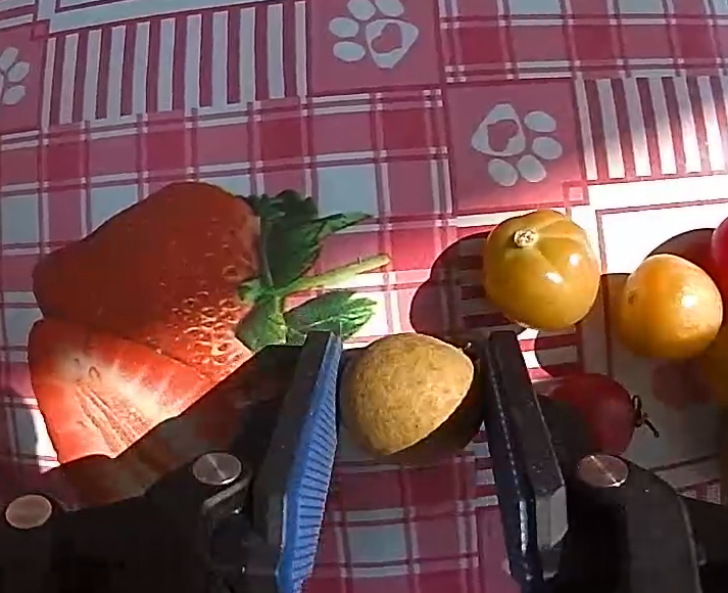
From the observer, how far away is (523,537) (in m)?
0.079

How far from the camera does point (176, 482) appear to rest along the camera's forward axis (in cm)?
8.3

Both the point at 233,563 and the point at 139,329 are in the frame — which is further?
the point at 139,329

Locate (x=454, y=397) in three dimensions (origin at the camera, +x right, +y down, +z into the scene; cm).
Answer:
(1.6, 1.8, 11.1)

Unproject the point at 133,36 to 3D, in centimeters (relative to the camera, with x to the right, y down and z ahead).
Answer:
(-5.7, -6.1, 13.6)

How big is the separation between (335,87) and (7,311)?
0.322ft

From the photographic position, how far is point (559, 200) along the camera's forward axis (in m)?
0.132

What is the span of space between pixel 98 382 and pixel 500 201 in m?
0.101

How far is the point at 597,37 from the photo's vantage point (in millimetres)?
130

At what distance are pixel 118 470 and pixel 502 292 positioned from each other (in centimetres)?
9.8

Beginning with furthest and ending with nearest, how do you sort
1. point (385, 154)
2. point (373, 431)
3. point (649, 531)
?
point (385, 154)
point (373, 431)
point (649, 531)

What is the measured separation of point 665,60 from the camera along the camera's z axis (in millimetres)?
129

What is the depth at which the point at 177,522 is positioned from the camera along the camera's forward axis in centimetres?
7.5

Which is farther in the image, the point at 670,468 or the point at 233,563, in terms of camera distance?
the point at 670,468

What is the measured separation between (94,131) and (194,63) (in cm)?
2.9

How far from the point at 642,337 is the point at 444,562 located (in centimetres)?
6.7

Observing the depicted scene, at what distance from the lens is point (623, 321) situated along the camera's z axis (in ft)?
0.403

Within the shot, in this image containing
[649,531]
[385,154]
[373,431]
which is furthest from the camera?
[385,154]

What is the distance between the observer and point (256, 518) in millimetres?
80

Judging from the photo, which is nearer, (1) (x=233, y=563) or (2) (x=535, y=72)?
(1) (x=233, y=563)

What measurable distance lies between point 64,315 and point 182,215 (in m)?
0.039

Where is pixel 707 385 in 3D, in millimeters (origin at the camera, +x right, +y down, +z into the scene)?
(74, 22, 123)

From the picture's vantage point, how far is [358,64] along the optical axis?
0.133 meters
